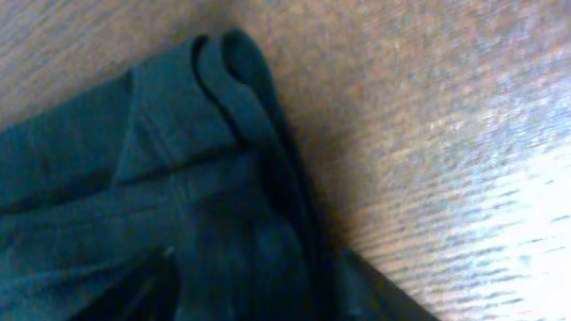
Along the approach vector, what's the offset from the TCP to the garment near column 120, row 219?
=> Still 1.7 cm.
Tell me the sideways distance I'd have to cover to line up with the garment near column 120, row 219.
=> Estimate: 4.3 cm to the left.
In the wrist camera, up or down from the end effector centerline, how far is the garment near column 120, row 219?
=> Roughly 0.2 cm up.
